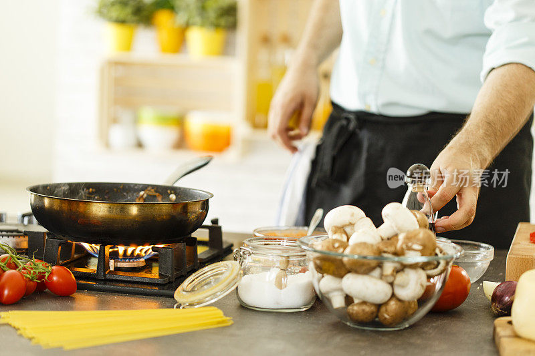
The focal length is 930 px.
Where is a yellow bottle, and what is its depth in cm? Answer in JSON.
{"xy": [263, 83], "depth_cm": 330.6}
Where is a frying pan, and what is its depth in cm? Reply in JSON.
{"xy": [121, 210], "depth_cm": 134.6}
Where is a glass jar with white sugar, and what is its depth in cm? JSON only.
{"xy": [274, 275], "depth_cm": 128.5}
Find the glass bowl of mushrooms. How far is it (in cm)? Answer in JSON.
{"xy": [378, 267], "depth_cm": 115.4}
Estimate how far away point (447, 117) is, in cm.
192.0
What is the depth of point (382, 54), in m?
1.96
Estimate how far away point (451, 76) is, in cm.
188.9
